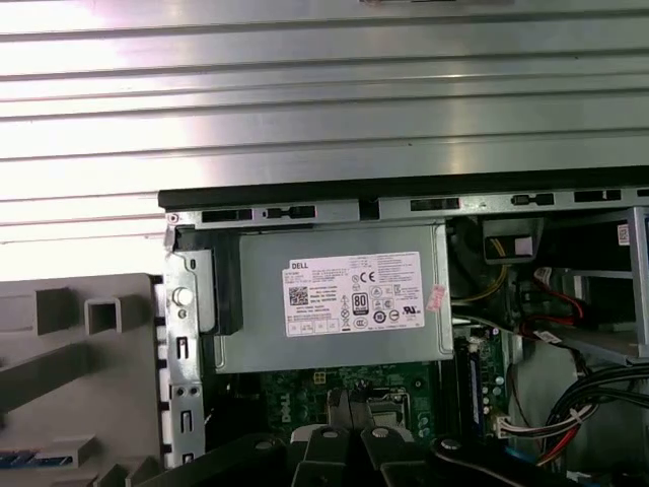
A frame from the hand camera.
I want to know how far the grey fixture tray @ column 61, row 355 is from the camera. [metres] 0.336 metres
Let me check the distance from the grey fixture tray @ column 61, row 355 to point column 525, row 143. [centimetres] 46.4 centimetres
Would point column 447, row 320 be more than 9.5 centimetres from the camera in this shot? Yes
